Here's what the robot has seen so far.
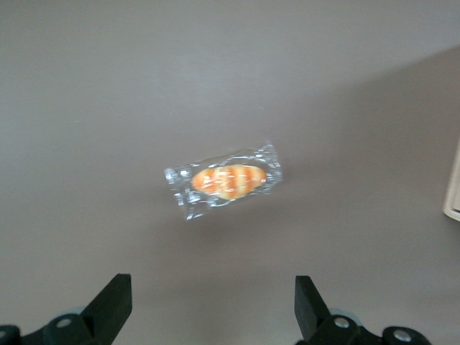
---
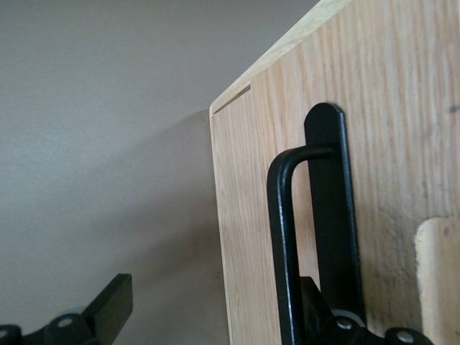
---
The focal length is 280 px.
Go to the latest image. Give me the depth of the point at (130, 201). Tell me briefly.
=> Looks like 0.348 metres.
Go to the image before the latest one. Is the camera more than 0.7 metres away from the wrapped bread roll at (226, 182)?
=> No.
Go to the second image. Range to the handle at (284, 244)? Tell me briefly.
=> It's roughly 0.129 metres from the lens.
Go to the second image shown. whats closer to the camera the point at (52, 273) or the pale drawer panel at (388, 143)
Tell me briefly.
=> The pale drawer panel at (388, 143) is nearer the lens.
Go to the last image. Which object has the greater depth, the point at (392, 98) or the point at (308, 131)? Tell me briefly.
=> The point at (308, 131) is further.
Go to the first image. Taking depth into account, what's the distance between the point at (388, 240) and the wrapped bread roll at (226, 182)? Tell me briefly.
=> 0.360 metres or so.
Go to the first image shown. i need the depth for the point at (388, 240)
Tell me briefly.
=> The camera is 0.573 metres from the point at (388, 240).
